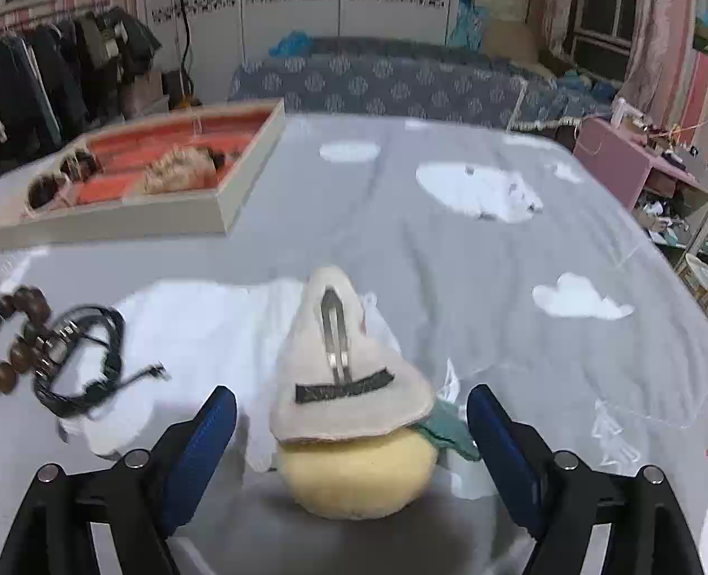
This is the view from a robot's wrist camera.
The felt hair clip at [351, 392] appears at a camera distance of 10 cm.
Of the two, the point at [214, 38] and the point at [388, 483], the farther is the point at [214, 38].
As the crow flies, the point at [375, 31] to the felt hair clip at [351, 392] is 347 cm.
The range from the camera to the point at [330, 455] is 9 cm.
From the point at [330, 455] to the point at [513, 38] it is 377 cm.
